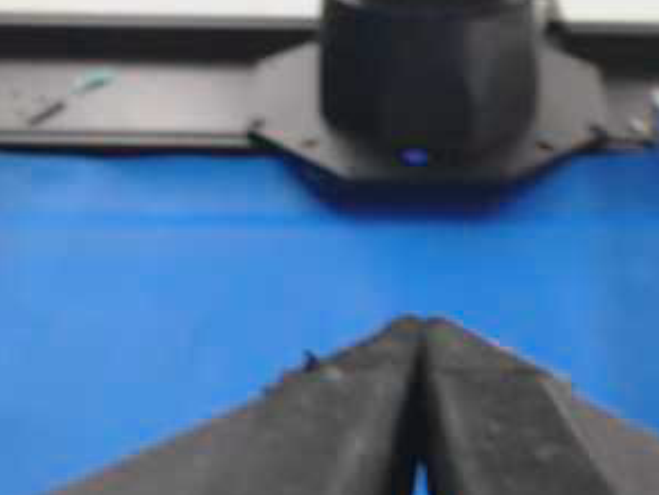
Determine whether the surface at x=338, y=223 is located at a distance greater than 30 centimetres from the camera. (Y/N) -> Y
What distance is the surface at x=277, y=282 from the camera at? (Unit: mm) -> 700 millimetres
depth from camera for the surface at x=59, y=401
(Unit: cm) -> 62.8 centimetres
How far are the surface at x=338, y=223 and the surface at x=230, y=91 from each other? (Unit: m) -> 0.181 metres
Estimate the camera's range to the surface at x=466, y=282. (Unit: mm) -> 697 millimetres
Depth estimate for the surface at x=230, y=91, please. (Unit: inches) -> 35.0 inches
